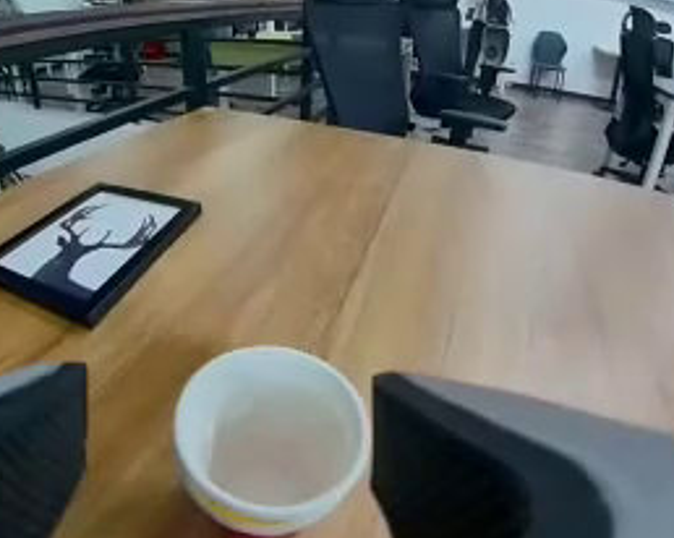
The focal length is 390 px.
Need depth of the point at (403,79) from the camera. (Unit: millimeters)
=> 1350 mm
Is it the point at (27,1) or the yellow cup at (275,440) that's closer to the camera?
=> the yellow cup at (275,440)
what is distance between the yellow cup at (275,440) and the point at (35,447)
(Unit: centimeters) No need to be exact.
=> 13 cm
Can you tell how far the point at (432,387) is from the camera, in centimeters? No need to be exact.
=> 9 cm
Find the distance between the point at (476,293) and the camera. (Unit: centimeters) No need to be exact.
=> 38 cm
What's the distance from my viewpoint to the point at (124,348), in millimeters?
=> 267 mm
